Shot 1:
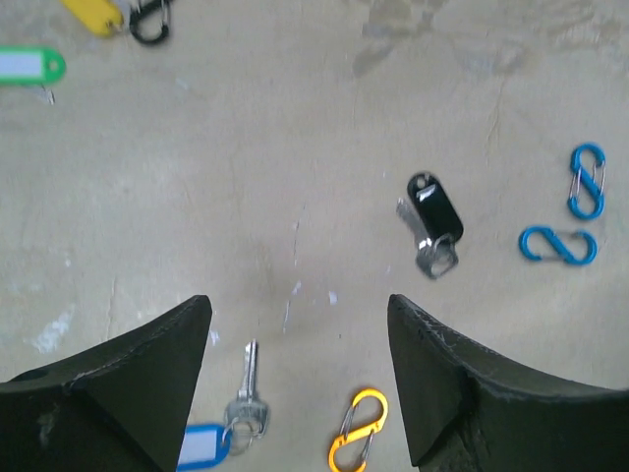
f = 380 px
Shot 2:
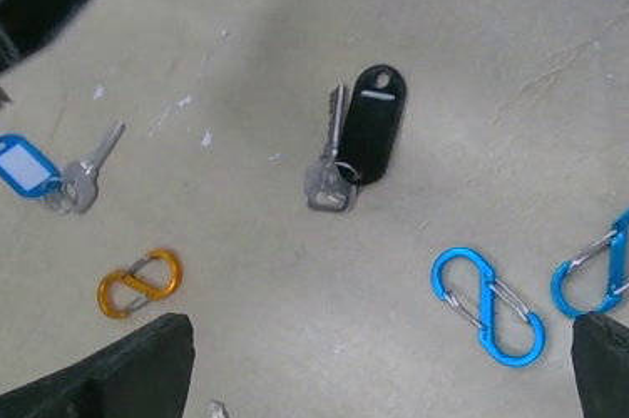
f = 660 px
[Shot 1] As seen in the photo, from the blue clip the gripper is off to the left.
